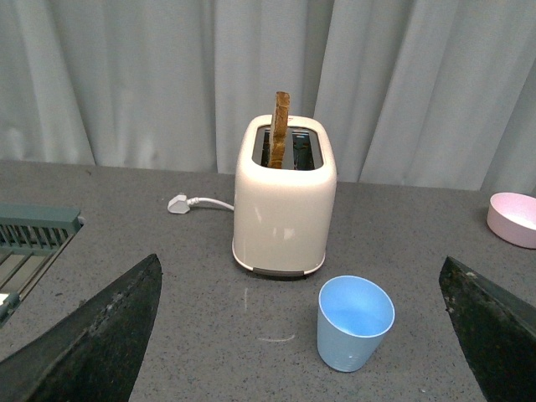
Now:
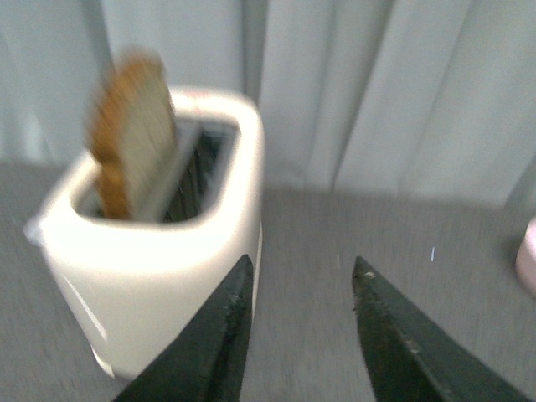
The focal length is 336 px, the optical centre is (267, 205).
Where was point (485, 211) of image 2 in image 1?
[466, 190]
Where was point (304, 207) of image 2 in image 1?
[340, 191]
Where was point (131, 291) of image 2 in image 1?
[289, 202]
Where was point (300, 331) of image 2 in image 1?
[352, 256]
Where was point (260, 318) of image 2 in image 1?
[326, 250]
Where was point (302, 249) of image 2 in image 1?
[344, 215]
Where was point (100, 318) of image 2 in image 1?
[266, 222]
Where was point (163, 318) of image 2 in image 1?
[301, 218]
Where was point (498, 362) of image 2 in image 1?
[476, 270]
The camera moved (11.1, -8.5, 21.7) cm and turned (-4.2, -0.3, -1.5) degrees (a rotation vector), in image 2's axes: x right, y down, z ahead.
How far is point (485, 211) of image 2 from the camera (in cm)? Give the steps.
Match in image 1: (466, 190)
Lens distortion: small
Corrected for the turn = (466, 190) rotated by (4.2, 0.3, 1.5) degrees = (470, 170)
Parallax in y = 170 − 211 = -41 px
Pixels from centre = 170 − 205 = -35 px
Depth = (focal length × move down − pixels from centre × move ahead) / parallax = (336 × (-8.5) − (-35) × 21.7) / (-41) = (-2856 − (-759.5)) / (-41) = -2096.5 / (-41) = 51.1 cm
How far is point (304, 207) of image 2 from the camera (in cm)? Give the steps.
Match in image 1: (340, 191)
Lens distortion: small
Corrected for the turn = (340, 191) rotated by (4.2, 0.3, 1.5) degrees = (343, 168)
Parallax in x = 343 − 304 = 39 px
Pixels from centre = 343 − 267 = 76 px
Depth = (focal length × move right − pixels from centre × move ahead) / parallax = (336 × 11.1 − 76 × 21.7) / 39 = (3729.6 − 1649.2) / 39 = 2080.4 / 39 = 53.3 cm
